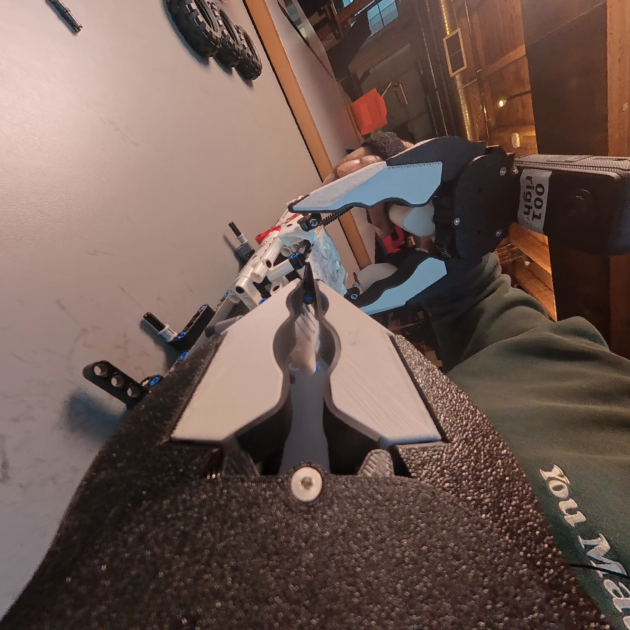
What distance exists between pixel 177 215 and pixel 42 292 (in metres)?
0.102

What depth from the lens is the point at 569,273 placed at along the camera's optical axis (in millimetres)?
3771

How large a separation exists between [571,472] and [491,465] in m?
0.243

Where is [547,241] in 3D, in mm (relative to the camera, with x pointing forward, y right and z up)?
(4721, 4032, 1281)

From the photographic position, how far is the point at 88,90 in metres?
0.158

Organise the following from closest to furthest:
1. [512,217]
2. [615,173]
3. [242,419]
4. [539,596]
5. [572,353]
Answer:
[539,596]
[242,419]
[615,173]
[512,217]
[572,353]

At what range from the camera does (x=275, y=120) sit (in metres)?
0.442

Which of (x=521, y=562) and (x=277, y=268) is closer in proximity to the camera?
(x=521, y=562)

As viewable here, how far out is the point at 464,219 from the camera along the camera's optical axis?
0.194m

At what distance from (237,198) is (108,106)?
0.116 m

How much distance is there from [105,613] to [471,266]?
252 mm

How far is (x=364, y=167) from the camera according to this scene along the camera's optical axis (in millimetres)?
187

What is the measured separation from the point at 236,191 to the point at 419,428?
27.9cm

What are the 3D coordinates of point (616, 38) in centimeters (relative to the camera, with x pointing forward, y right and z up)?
(245.5, 274.3, 251.9)

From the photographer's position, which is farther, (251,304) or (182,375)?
(251,304)

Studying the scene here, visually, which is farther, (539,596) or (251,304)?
(251,304)

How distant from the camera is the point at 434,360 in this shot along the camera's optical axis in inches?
142.29

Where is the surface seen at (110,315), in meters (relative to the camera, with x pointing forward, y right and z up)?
(0.134, -0.101, 0.000)

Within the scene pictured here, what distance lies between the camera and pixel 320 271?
6.90 inches

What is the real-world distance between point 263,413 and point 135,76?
0.262 metres

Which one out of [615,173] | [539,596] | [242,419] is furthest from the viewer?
[615,173]

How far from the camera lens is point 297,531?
0.046 metres

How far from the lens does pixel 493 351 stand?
33.1 cm
